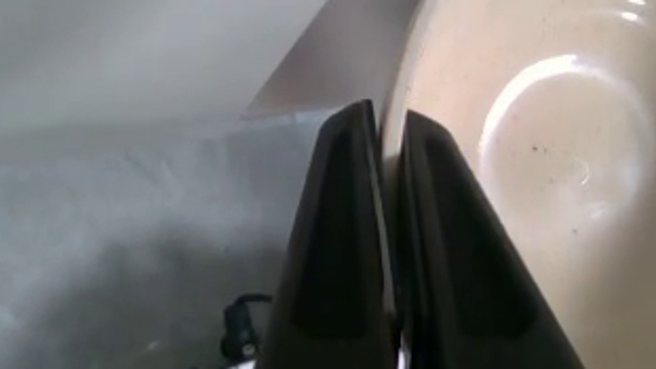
Q: Estimate, in the real 3D scene, the distance from the surface at (133, 214) to the surface at (70, 232). Measure in cm. A rough figure will do.
A: roughly 7 cm
Q: Which of the surface at (597, 51) and the surface at (11, 319) is at the front, depth-wise?
A: the surface at (597, 51)
Q: distance from camera to the surface at (133, 214), in cm? A rough figure will do.
A: roughly 80 cm
